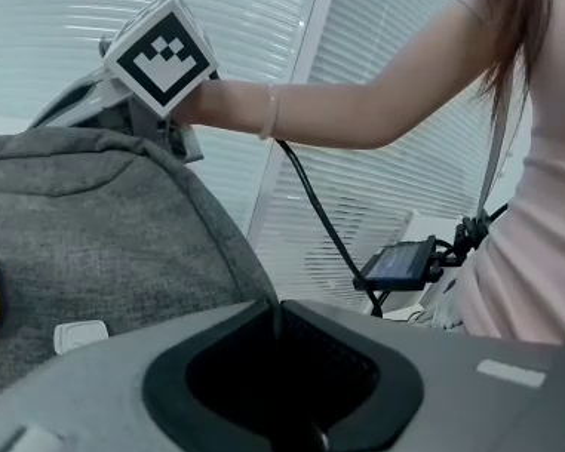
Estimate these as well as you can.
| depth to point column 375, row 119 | 0.222 meters |
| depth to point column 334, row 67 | 0.417 meters |
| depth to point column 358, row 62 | 0.424 meters |
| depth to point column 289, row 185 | 0.548 meters |
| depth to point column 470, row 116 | 0.619 meters |
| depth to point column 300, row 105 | 0.218 meters |
